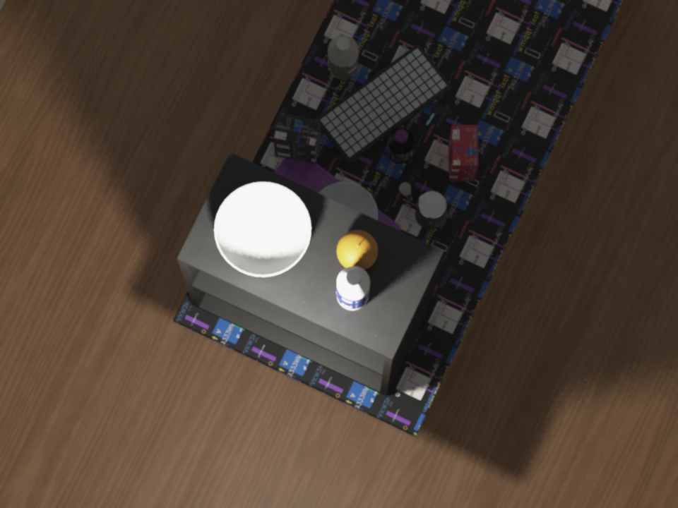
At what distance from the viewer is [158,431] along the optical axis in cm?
627.0

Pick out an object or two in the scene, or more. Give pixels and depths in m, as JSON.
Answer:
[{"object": "bottle", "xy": [353, 288], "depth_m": 4.789}, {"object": "key", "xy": [435, 111], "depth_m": 5.617}]

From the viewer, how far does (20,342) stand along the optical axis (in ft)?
20.71

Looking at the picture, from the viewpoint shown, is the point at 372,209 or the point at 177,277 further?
the point at 177,277

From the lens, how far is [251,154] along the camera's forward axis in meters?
6.41

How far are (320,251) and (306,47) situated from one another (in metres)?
1.58

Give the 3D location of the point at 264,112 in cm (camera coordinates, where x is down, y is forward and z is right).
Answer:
(-37.3, 643.0, -19.6)

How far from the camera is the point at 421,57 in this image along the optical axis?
5.63 meters

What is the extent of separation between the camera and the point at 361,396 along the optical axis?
18.030 ft

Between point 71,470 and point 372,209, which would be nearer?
point 372,209

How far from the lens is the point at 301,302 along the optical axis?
16.257 feet

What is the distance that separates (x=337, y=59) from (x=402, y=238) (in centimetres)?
67.3

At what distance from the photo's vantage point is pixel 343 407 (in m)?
6.28

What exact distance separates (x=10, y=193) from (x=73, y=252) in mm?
231

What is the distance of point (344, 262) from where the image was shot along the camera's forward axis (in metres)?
4.92

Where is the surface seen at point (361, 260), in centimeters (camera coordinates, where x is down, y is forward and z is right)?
(1.3, 490.2, 4.5)

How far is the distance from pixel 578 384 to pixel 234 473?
91.6 centimetres

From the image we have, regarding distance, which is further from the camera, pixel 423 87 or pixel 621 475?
pixel 621 475
